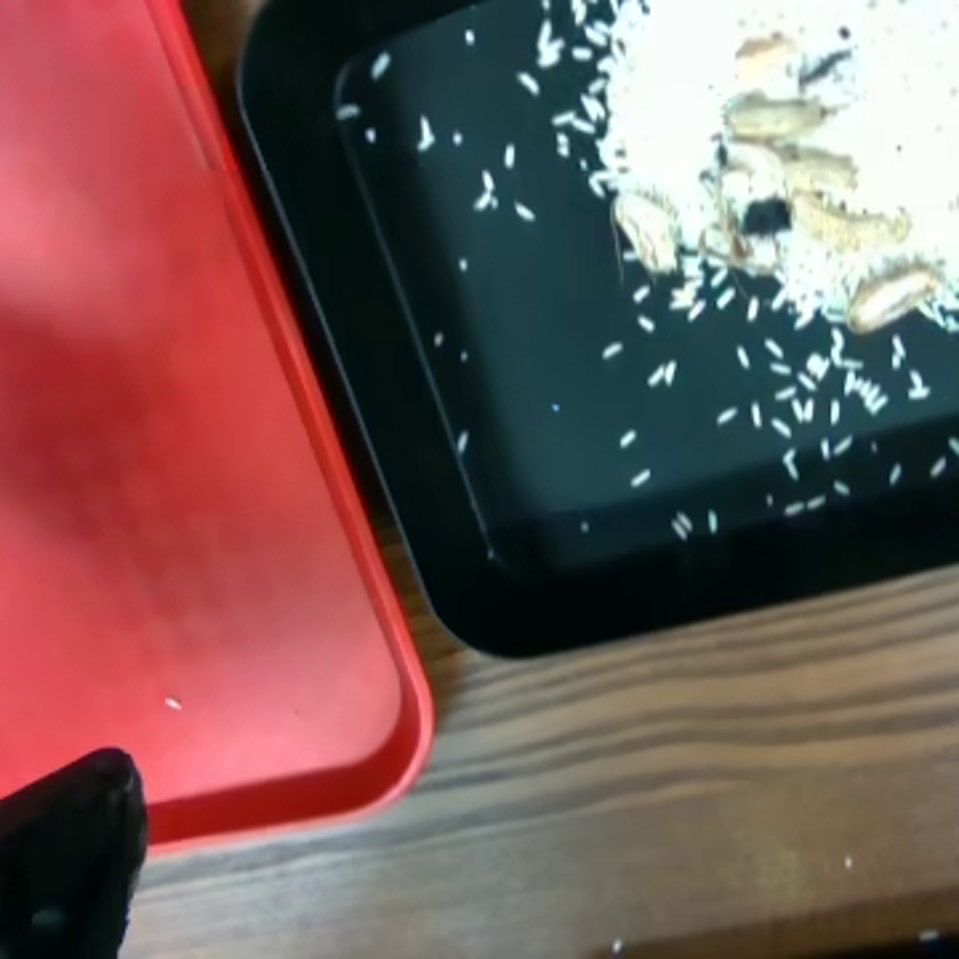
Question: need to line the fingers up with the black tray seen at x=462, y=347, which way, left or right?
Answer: Left.

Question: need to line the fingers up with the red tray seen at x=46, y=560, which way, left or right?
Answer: Left.

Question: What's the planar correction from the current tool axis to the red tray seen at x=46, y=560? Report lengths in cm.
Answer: Move the gripper 18.1 centimeters to the left and 8.2 centimeters down.

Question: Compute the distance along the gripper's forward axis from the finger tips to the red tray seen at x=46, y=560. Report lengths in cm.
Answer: Roughly 19.0 centimeters.

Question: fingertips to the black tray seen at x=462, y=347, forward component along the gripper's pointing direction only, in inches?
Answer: Looks like 7.1 inches.

